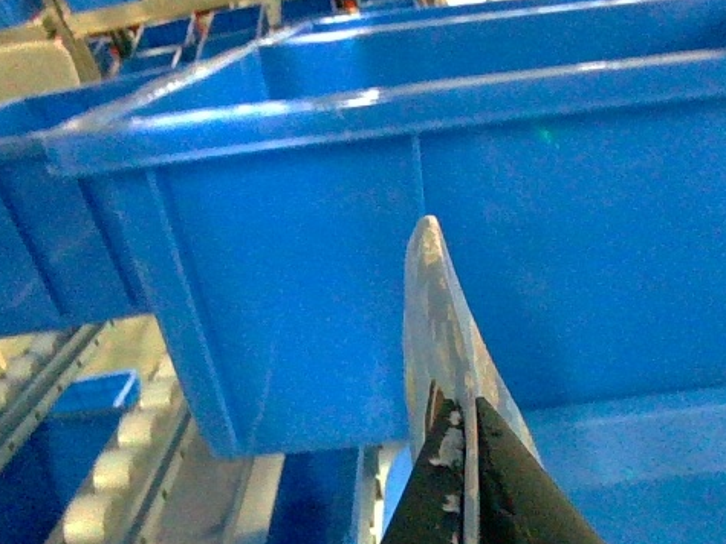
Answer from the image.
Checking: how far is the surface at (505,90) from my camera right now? 8.6 inches.
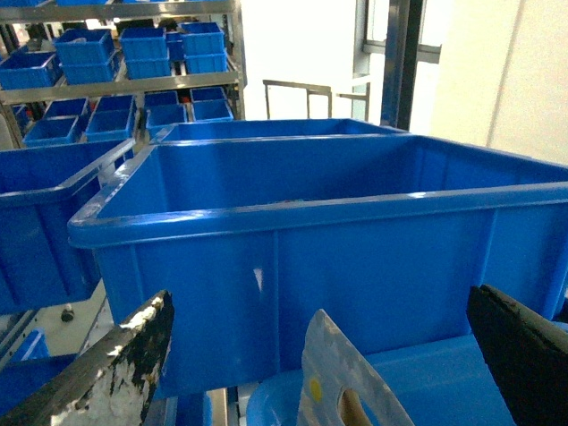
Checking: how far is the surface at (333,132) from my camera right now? 35.9 inches.
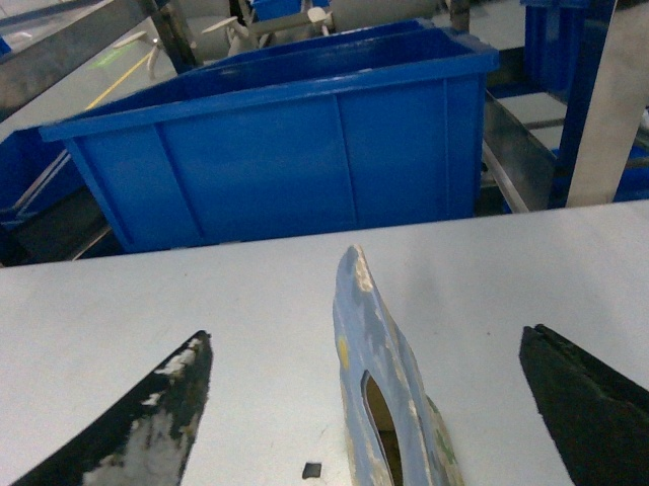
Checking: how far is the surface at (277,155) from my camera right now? 16.5 inches.
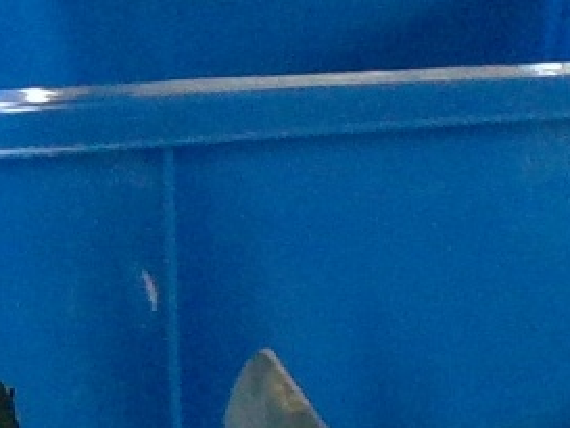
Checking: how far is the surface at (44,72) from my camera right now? 22.0 inches.
